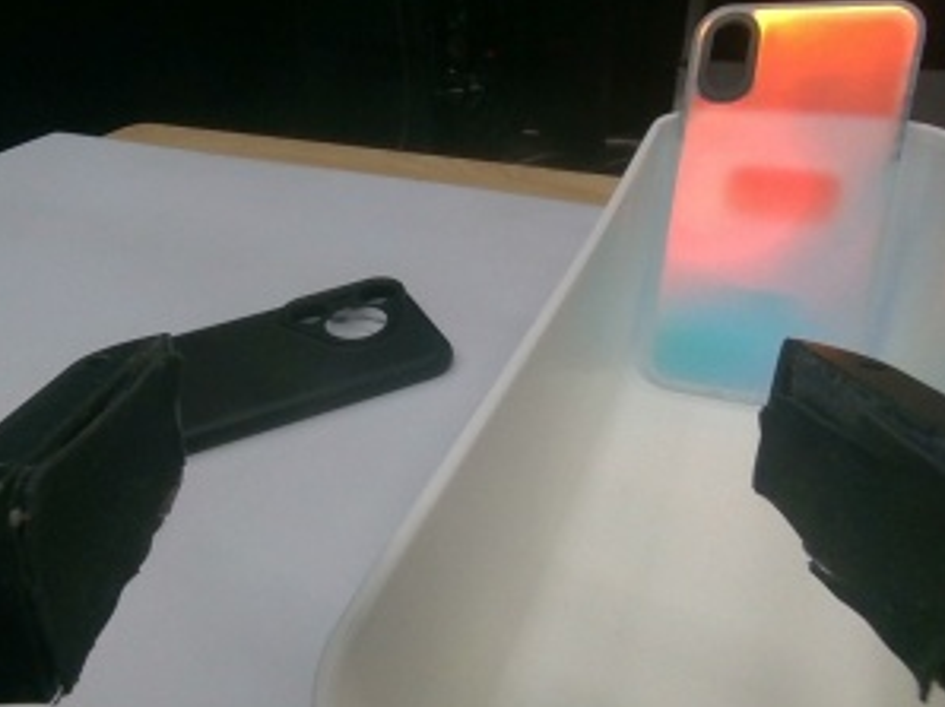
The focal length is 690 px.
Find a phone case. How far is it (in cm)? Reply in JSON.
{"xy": [797, 99], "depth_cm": 25.1}
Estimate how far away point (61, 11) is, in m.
1.29
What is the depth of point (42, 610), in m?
0.06
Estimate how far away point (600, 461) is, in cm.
24.7
